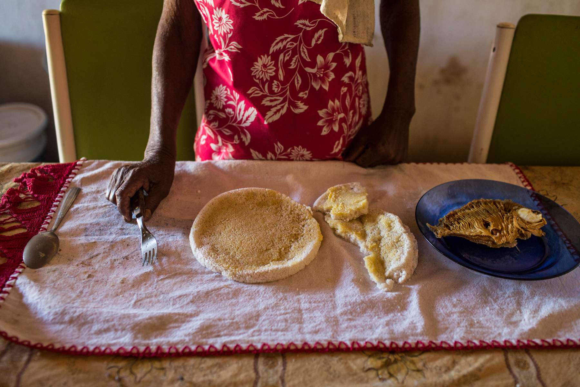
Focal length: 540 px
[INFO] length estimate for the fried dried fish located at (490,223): 18.4 cm
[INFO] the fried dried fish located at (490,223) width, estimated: 7.4 cm
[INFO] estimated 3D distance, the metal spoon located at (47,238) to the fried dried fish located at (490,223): 68.8 cm
